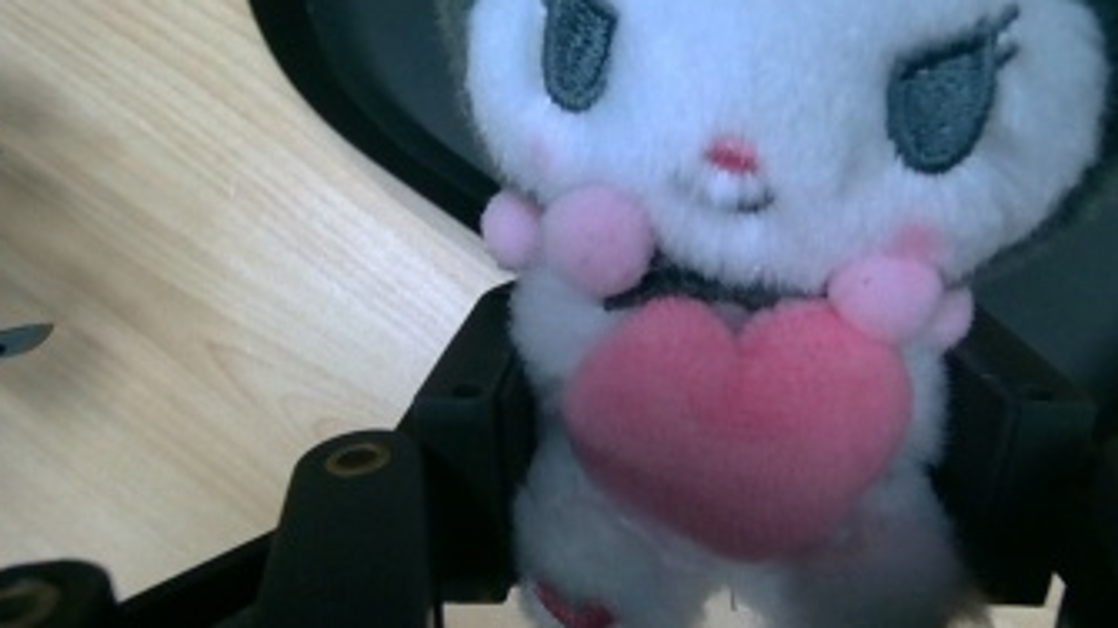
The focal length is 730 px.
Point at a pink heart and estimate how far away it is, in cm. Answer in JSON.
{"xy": [735, 429], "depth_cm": 5.9}
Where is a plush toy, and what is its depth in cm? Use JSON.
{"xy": [799, 98], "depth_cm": 5.5}
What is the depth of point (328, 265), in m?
0.237
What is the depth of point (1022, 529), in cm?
7.4
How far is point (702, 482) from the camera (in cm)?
6.1
